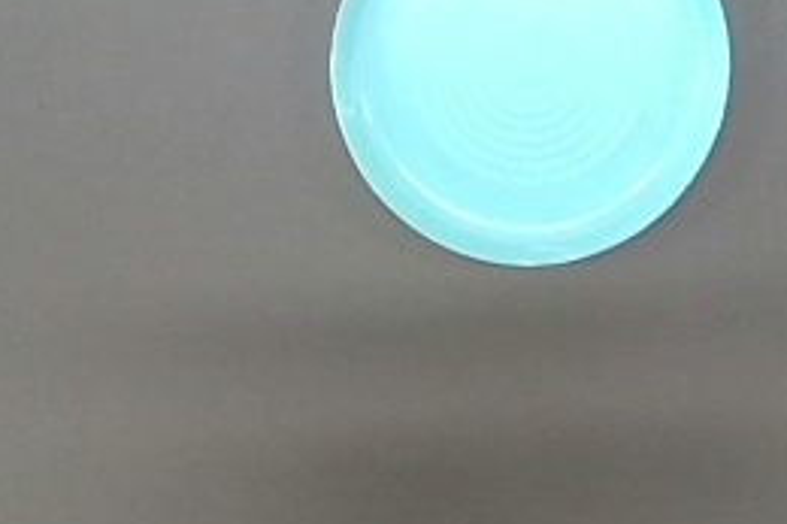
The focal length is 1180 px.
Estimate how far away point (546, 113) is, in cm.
55.6
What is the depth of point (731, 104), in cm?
55.3
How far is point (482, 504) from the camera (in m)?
0.599
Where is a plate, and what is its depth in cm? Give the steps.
Location: (531, 34)
Edges: (331, 65), (727, 65)
Size in pixels = 727 − 331 = 396 px
True size ≈ 18.6 cm
Depth = focal length × true size ÷ size in pixels = 1180 × 18.6 ÷ 396 = 55.4 cm
